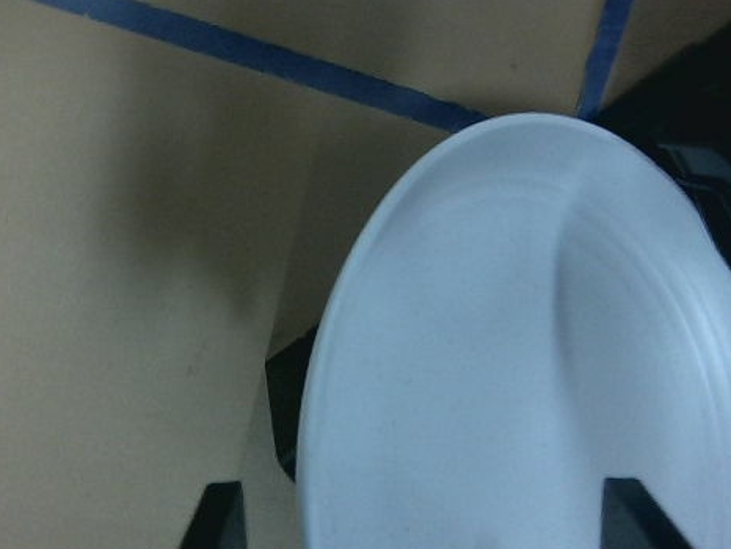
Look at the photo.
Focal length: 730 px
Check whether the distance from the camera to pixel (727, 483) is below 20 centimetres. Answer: No.
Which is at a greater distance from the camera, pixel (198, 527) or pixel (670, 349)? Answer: Pixel (670, 349).
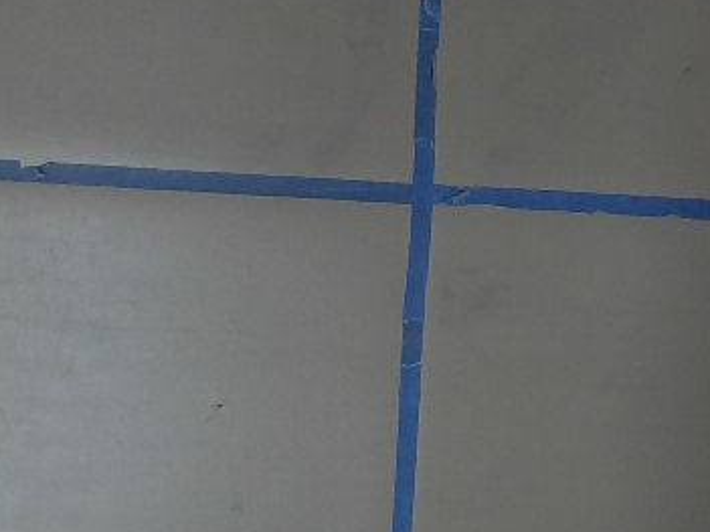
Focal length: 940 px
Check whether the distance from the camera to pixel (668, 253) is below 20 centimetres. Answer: No.
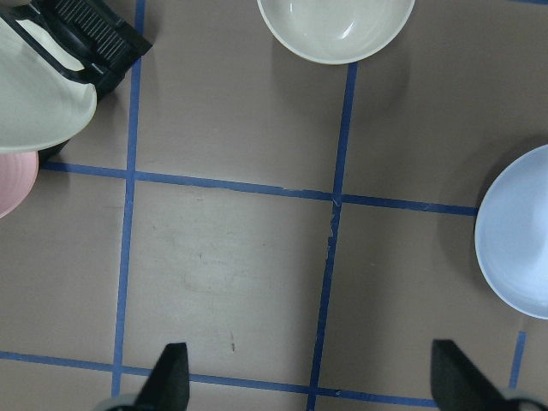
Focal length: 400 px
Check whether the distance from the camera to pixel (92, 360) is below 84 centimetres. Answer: Yes.
